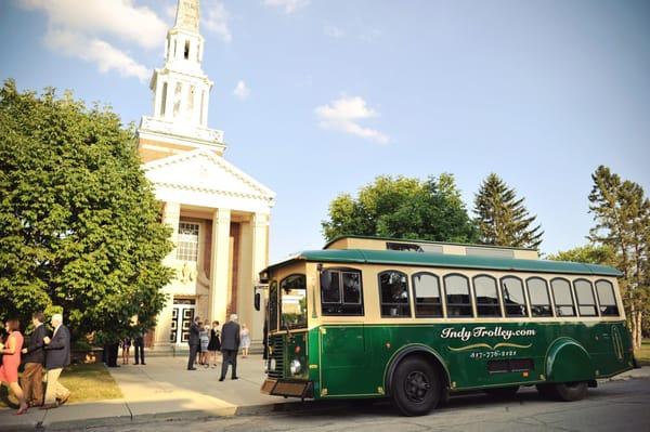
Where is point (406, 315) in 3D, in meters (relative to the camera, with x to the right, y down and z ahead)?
(1.60, 1.95, 9.53)

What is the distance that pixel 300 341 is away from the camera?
8.95 metres

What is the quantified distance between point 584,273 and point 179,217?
1078 inches

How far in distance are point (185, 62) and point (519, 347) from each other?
37665mm

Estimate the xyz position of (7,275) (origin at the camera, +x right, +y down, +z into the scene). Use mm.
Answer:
(-9233, 1730, 14164)

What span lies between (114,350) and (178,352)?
9.06 meters

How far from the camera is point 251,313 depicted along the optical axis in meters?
32.9

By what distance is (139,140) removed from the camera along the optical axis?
36.4 metres

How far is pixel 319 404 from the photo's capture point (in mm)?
10500

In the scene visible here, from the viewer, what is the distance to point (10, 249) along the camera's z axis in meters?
13.9

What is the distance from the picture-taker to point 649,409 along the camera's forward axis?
902 cm

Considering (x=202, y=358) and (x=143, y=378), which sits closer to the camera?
(x=143, y=378)

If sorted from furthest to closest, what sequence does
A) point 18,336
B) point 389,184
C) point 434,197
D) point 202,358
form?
point 389,184 → point 434,197 → point 202,358 → point 18,336

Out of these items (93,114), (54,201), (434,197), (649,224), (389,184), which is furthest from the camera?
(649,224)

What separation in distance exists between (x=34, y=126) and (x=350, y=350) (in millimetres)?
12723

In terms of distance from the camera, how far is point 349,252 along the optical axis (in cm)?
958

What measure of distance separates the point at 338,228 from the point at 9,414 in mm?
26998

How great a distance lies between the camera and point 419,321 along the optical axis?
31.4ft

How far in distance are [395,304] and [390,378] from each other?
54.7 inches

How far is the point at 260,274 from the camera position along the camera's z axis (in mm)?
10781

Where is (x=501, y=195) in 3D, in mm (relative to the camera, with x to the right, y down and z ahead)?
(20877, -2441, 57844)

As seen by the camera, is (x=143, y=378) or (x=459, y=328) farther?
(x=143, y=378)

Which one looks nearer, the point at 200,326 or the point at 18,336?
the point at 18,336
